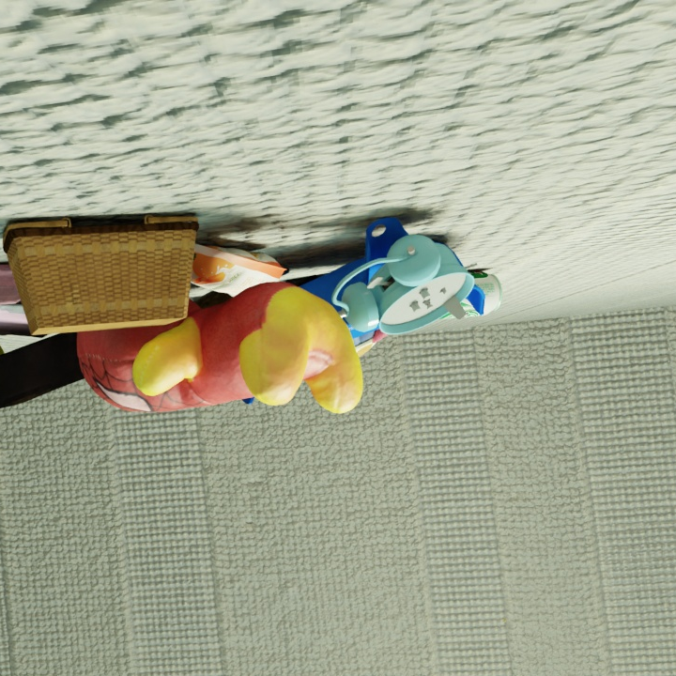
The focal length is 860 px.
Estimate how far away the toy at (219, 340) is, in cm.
61.8
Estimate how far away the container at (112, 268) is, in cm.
52.3
